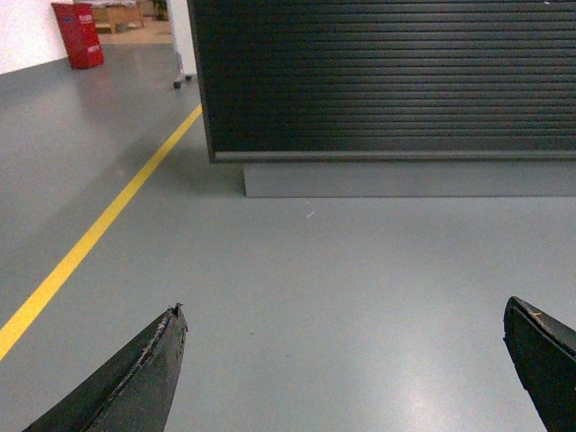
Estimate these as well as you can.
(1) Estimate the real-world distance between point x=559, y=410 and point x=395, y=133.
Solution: Around 112.6 cm.
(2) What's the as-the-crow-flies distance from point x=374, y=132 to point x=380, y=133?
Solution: That's roughly 1.7 cm.
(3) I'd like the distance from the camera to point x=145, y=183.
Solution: 149.7 cm, roughly.
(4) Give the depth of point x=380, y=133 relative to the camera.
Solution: It's about 113.9 cm away.
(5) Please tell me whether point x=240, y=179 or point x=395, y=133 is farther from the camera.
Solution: It's point x=240, y=179.
